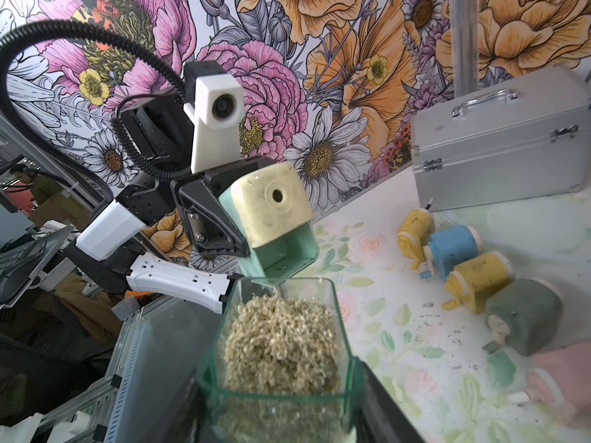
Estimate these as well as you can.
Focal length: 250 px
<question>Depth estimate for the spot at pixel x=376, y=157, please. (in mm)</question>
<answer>around 787 mm</answer>
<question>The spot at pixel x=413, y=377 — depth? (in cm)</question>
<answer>around 39 cm</answer>
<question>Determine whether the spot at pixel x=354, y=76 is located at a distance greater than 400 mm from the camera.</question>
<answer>yes</answer>
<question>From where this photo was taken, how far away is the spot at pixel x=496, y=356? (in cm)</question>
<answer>around 37 cm</answer>
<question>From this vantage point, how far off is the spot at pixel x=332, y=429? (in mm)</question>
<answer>around 71 mm</answer>
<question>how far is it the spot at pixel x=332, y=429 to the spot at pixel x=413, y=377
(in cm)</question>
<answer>around 40 cm</answer>
